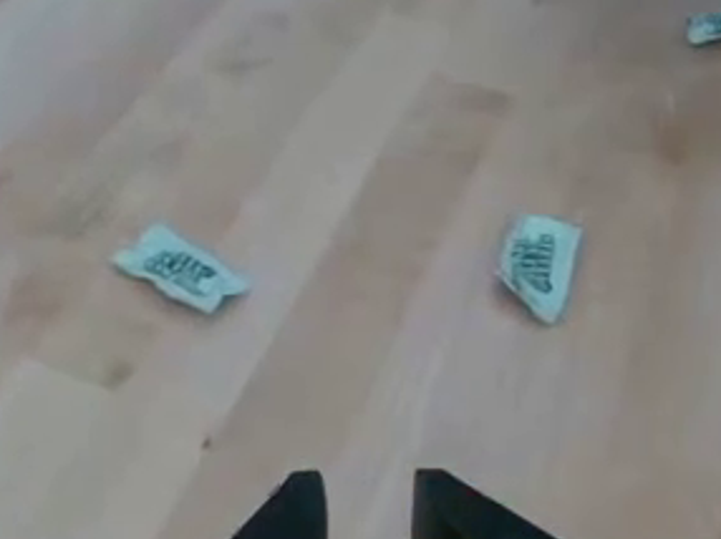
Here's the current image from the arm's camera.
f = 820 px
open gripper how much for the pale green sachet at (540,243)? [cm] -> 3.1 centimeters
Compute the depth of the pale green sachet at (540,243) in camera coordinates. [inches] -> 14.5 inches
